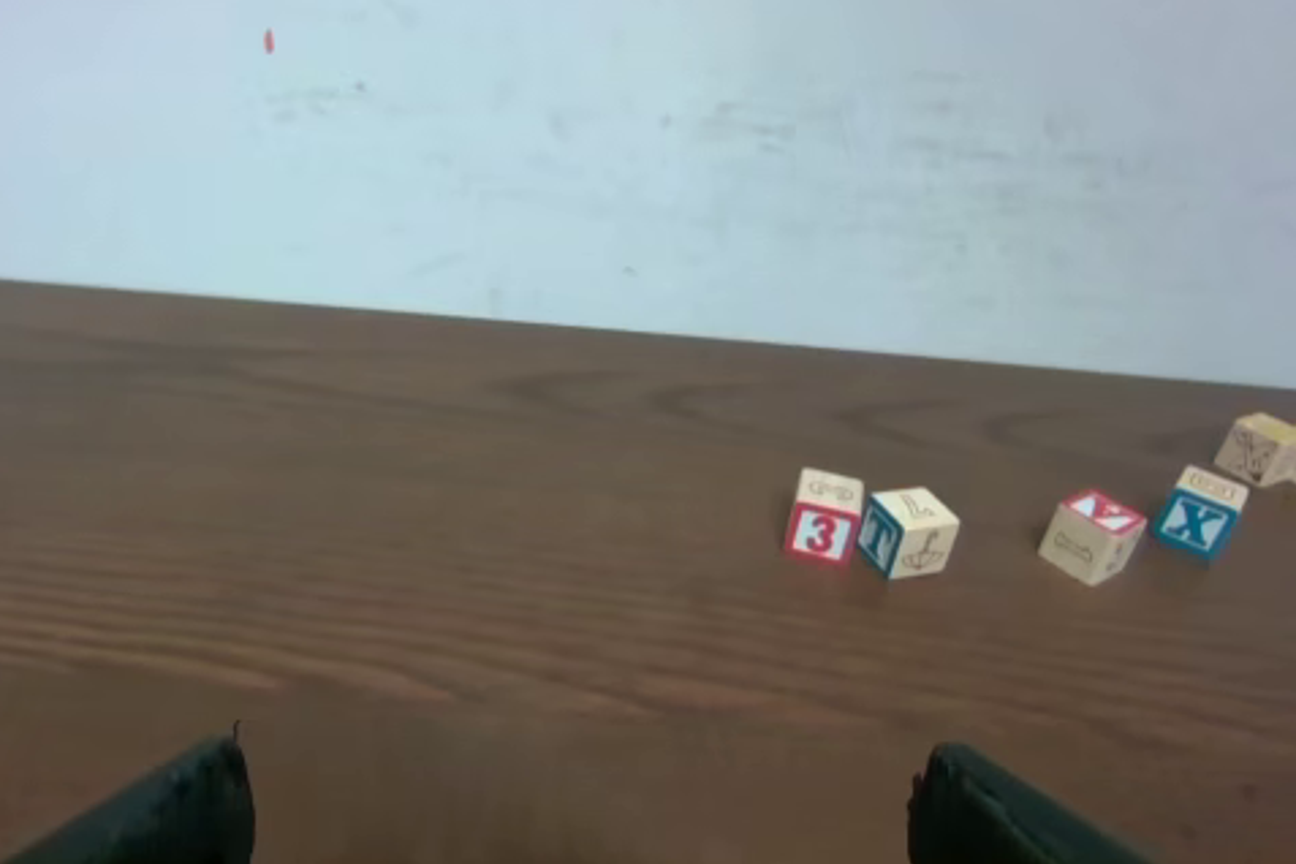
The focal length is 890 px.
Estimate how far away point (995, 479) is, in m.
0.484
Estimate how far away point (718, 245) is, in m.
0.580
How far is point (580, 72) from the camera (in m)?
0.527
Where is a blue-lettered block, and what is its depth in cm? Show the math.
Location: (1204, 509)
Endpoints: (1182, 546), (1218, 476)
Span in the image = sqrt((1218 - 1182)^2 + (546 - 476)^2) = 79 px
Real span: about 3.9 cm
Depth = focal length * real span / span in the image = 890 * 3.9 / 79 = 43.9 cm
